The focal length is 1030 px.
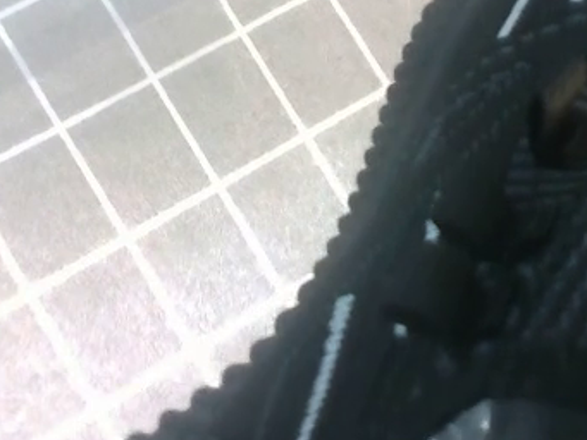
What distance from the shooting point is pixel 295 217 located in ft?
1.295

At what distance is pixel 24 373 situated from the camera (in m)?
0.374

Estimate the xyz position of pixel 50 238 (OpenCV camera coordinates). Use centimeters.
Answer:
(-8.8, 0.6, 38.3)

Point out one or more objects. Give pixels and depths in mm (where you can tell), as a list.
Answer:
- shoe [570,231]
- table [73,42]: 397 mm

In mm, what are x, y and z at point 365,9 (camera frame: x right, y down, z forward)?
(29, -85, 413)

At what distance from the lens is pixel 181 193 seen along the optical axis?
0.391 metres

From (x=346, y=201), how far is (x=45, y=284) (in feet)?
0.377

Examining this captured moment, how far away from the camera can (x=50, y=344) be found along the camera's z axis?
1.236 ft

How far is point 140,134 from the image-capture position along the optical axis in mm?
394

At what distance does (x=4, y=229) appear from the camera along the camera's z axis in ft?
1.253

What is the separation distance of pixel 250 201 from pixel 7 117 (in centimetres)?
9.4

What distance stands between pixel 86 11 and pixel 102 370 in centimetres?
13.6

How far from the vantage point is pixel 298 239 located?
39.3cm

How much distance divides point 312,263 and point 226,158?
0.052m

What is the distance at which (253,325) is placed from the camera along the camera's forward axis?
386 millimetres
